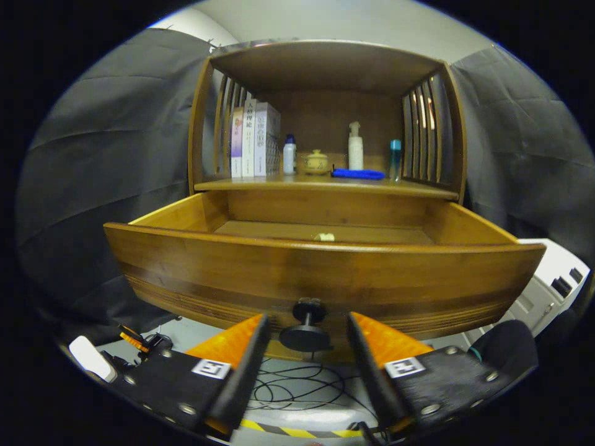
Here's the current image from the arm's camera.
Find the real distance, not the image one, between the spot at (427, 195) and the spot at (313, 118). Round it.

49 centimetres

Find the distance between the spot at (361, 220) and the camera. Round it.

46 centimetres

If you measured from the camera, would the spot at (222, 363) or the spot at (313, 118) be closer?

the spot at (222, 363)

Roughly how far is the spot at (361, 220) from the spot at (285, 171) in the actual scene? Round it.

27 centimetres

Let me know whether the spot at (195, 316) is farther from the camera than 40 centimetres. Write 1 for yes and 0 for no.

0

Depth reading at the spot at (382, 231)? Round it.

43 centimetres

